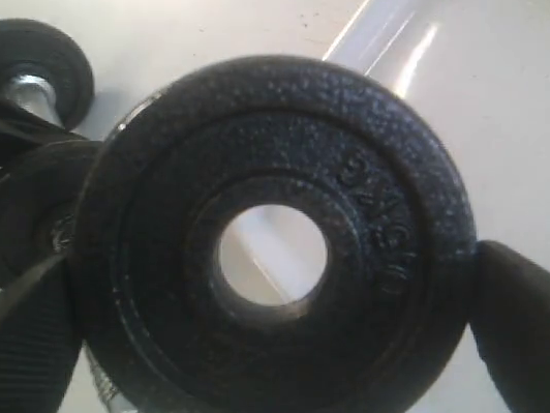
Question: Guess how far point (391, 105) is from the lens. Answer in centimeters. Roughly is fine.
Answer: 10

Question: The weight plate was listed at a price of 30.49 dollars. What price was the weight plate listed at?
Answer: The weight plate was listed at 30.49 dollars.

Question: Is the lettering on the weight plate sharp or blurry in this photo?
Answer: Blurry

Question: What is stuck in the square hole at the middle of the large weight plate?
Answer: Nothing; the hole is round and empty.

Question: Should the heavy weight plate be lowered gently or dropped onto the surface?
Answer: Gently

